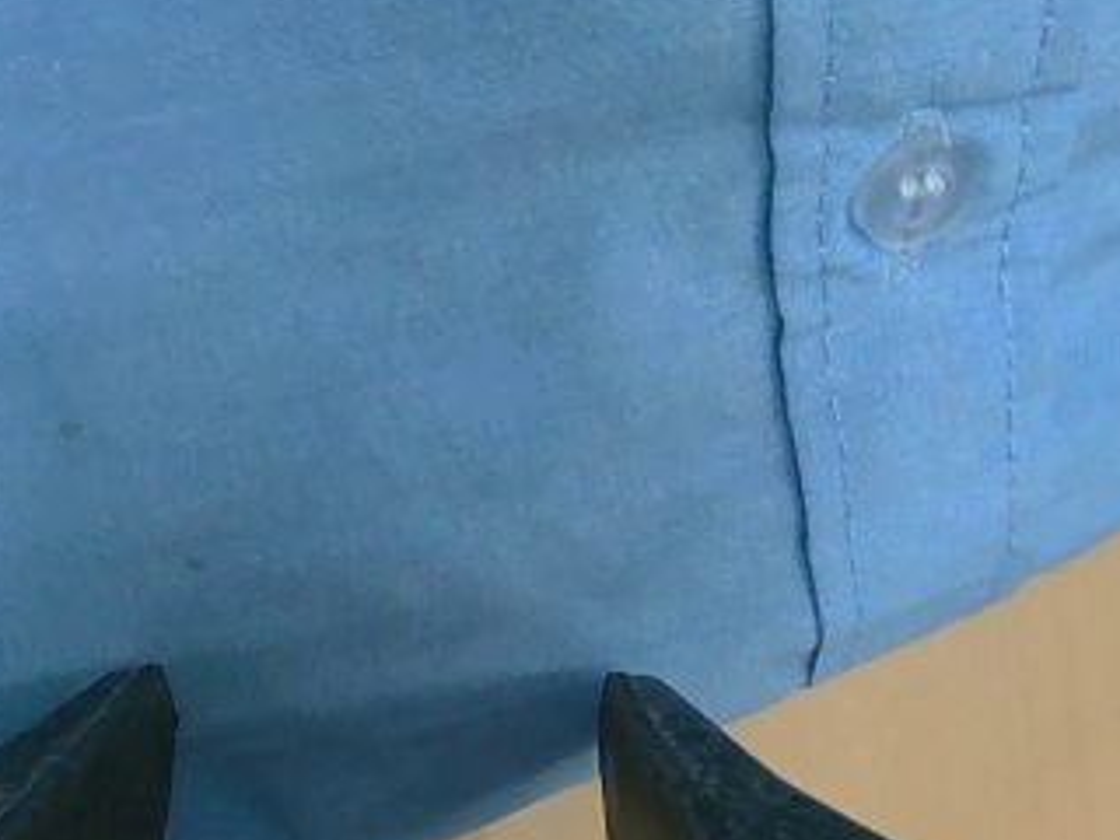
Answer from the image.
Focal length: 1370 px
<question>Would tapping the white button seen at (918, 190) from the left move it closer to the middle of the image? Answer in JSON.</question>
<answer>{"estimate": "no"}</answer>
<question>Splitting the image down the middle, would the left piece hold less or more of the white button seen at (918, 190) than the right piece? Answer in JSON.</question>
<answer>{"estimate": "less"}</answer>
